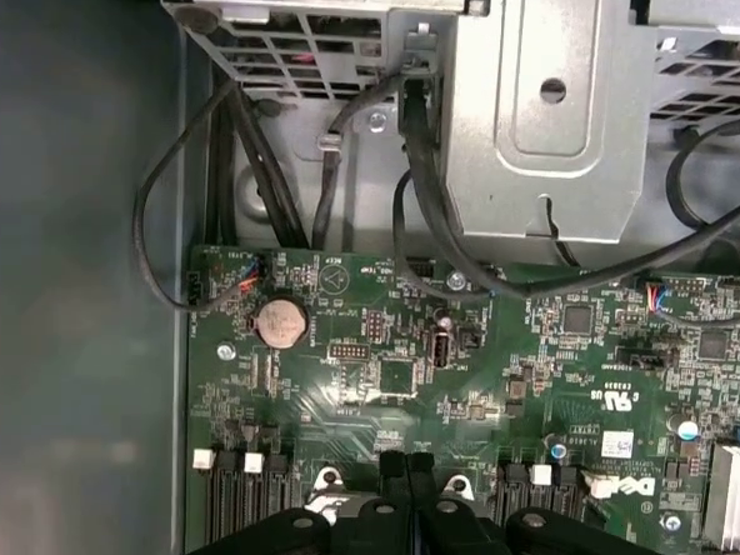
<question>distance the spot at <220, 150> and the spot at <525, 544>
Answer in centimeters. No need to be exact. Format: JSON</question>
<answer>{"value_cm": 19}</answer>
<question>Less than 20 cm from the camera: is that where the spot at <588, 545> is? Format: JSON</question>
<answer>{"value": true}</answer>
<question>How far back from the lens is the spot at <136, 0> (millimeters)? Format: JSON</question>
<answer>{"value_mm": 158}</answer>
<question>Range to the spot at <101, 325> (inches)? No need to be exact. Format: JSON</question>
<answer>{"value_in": 6}</answer>
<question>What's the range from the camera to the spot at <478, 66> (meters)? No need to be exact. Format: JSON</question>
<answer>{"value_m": 0.12}</answer>
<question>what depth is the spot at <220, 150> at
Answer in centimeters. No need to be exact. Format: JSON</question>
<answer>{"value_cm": 22}</answer>
